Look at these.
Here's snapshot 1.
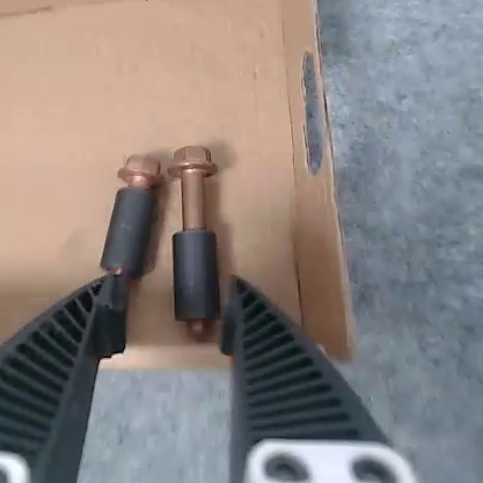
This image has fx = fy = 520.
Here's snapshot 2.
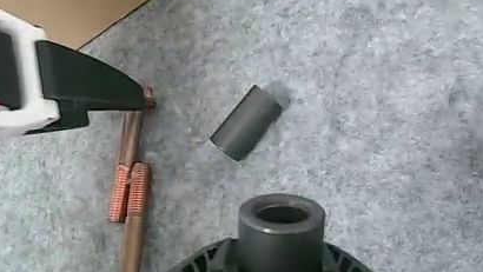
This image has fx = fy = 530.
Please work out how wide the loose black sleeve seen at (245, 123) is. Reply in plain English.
0.7 in wide.
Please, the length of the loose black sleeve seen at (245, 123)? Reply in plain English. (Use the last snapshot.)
I make the loose black sleeve seen at (245, 123) about 1.3 in.
